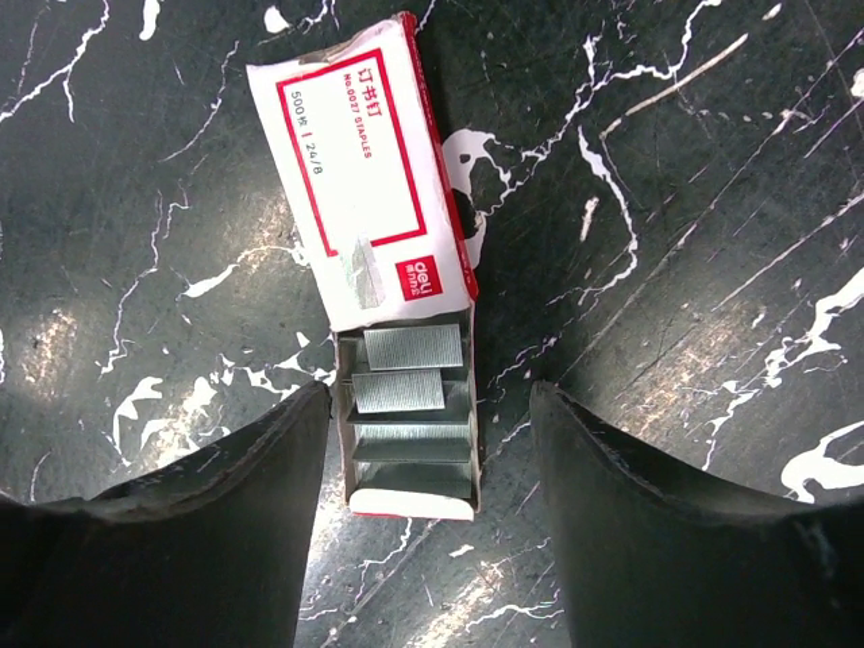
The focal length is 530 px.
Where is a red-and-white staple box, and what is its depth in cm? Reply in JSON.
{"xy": [362, 164], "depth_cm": 12.5}
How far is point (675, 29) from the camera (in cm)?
11.7
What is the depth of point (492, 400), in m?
0.15
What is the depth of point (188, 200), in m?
0.15
